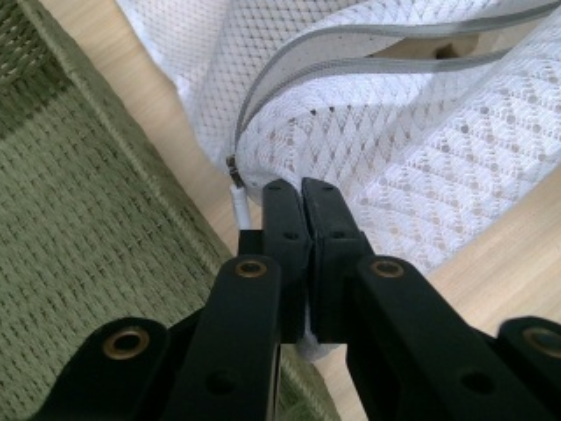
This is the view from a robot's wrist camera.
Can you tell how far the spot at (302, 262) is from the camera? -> Around 3.4 in.
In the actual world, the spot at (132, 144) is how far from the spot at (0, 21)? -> Around 6.6 in.
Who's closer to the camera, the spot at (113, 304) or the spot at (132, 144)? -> The spot at (132, 144).
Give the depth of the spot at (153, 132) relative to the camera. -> Around 13.3 in.
